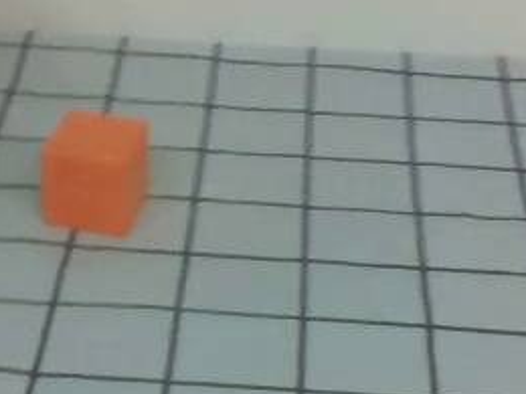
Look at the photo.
The estimated width of the orange block at (94, 154) is 1.7 inches.
